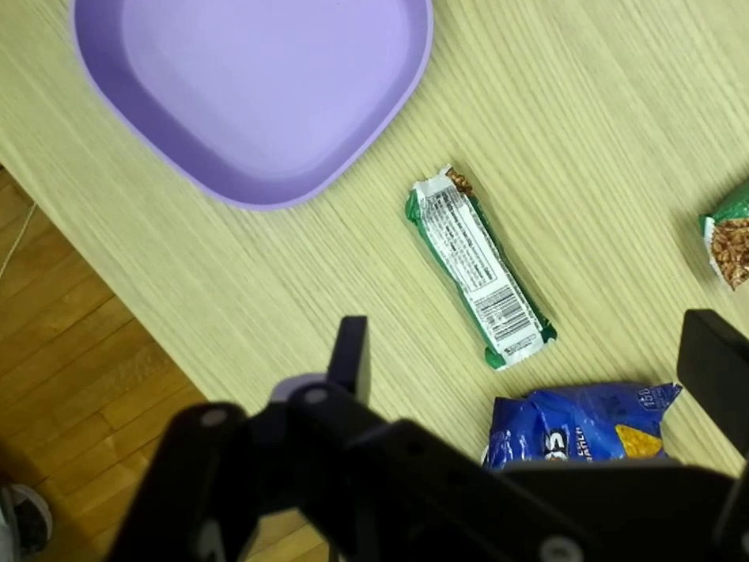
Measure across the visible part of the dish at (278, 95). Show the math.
Real span ≈ 17.6 cm
Opposite edges: (104, 101), (406, 101)
Span in pixels = 406 - 104 = 302 px
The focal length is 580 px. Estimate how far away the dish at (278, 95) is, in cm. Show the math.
Distance = focal length · real span / span in pixels = 580 · 17.6 / 302 = 33.8 cm
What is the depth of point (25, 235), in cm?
114.4
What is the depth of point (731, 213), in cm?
34.8
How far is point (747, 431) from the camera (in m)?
0.127
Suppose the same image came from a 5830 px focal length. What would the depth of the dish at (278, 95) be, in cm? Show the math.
Distance = focal length · real span / span in pixels = 5830 · 17.6 / 302 = 339.8 cm
